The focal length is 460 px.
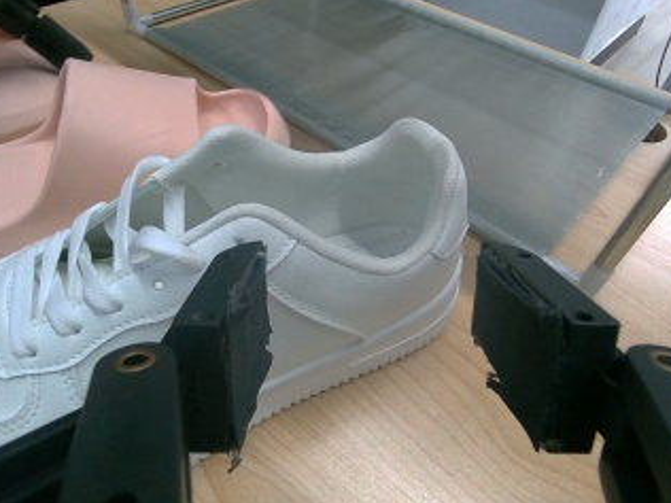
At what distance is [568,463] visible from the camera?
0.665 feet

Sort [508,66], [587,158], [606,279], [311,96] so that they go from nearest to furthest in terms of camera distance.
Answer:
1. [606,279]
2. [587,158]
3. [311,96]
4. [508,66]

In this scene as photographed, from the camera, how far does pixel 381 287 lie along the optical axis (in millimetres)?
178

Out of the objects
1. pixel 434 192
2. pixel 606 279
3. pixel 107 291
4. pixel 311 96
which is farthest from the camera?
pixel 311 96

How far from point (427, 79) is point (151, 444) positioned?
417 millimetres

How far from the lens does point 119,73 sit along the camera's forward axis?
0.880ft

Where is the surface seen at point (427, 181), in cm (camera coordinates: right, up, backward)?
(4.0, 3.1, -20.2)

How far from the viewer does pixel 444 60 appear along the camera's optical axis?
441 mm

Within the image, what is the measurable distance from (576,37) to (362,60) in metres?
1.497

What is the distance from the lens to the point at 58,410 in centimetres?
15.5

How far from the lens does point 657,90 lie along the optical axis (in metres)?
0.416

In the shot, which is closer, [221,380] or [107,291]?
[221,380]

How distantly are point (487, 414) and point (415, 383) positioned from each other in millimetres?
36

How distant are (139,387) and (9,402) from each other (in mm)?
128

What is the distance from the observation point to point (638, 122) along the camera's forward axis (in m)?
0.384

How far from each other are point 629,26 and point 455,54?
77.43 inches

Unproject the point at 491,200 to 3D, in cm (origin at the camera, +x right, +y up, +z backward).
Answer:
(10.5, 3.4, -31.2)

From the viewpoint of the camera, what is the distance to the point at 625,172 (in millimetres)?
341

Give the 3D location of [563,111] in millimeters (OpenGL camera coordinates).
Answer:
(194, 119, -391)

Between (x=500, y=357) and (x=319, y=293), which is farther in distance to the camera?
(x=319, y=293)

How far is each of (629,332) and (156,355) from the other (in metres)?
0.262

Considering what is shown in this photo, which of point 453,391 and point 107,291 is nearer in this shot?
point 107,291

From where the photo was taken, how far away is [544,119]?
1.245 feet
